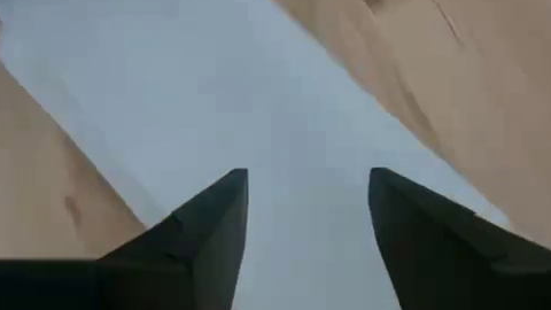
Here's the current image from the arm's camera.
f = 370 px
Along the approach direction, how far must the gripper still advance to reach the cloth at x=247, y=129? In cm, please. Around 7.2cm to go.
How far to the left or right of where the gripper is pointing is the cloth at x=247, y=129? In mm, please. Should be 23mm to the left.
